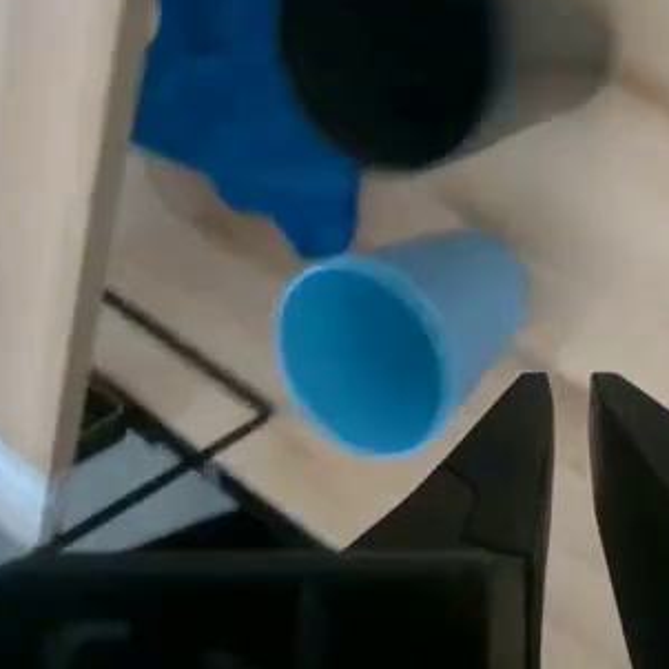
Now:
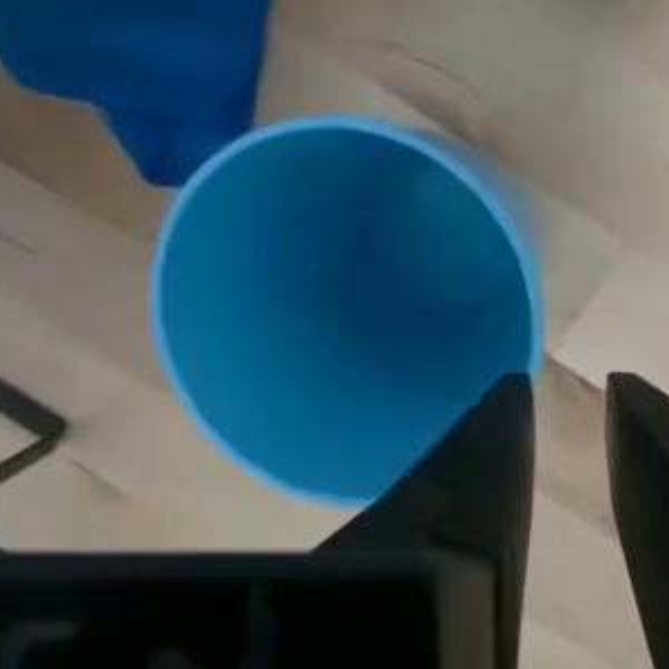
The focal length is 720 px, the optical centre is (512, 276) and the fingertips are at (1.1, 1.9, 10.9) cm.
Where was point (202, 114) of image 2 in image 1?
[327, 219]
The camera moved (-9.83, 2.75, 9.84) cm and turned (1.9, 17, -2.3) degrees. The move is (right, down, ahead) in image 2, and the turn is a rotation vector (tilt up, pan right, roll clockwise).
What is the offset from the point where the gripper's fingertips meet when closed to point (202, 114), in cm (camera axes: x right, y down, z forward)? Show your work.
In image 1: (327, 219)
Lens distortion: small
Corrected for the turn = (327, 219) rotated by (-1.9, -17, 2.3) degrees = (76, 224)
Disparity in x = 76 − 202 = -126 px
Pixels from centre = 76 − 512 = -436 px
Depth = (focal length × move right − pixels from centre × move ahead) ÷ disparity = (720 × (-9.83) − (-436) × 9.84) ÷ (-126) = (-7077.6 − (-4290.24)) ÷ (-126) = -2787.36 ÷ (-126) = 22.1 cm
Right of the camera = (x − centre x) × depth ÷ focal length = (202 − 512) × 22.1 ÷ 720 = -9.5 cm
Down from the camera = (y − centre y) × depth ÷ focal length = (114 − 276) × 22.1 ÷ 720 = -5.0 cm
From the fingertips = (right, down, depth) − fingertips = (-9.5, -5.0, 22.1) − (1.1, 1.9, 10.9) = (-10.6, -6.9, 11.2) cm
Between the fingers? no
